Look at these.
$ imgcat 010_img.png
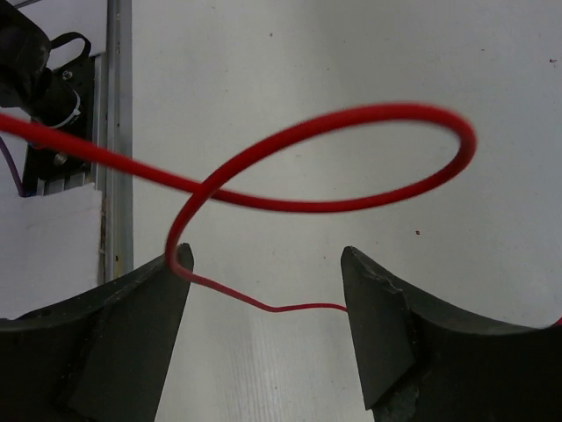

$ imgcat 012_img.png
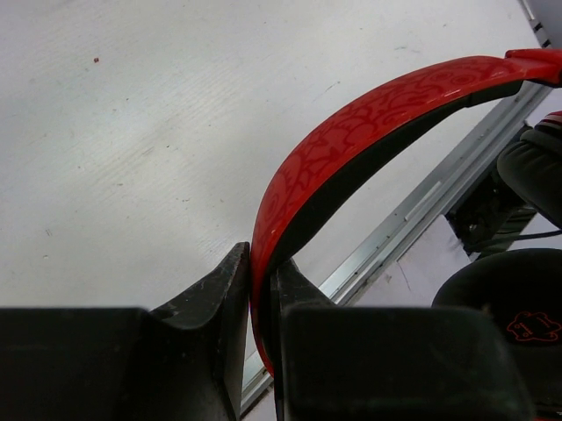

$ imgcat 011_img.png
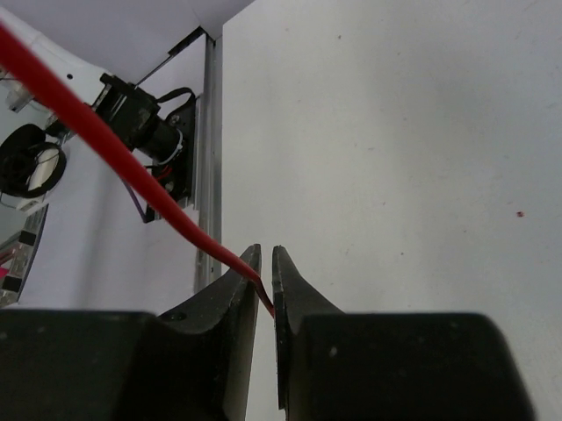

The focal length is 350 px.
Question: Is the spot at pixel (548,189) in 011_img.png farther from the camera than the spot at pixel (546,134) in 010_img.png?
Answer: no

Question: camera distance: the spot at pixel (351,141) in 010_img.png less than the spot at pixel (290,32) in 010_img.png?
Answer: yes

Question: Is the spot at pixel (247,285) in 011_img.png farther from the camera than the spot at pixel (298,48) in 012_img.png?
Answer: no

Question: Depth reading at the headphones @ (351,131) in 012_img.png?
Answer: 0.098m

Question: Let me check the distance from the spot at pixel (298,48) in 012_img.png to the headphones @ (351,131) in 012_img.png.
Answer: 0.299m

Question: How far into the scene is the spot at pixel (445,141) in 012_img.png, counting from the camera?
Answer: 0.432m

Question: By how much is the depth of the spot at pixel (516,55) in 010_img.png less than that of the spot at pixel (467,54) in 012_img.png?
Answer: 0.076m

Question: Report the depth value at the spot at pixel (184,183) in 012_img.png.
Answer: 0.313m

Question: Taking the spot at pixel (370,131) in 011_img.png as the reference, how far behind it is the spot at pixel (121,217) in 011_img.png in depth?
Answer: 0.227m

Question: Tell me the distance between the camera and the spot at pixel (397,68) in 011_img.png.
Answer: 0.378m

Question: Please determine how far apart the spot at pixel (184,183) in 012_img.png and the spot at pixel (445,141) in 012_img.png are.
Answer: 0.327m

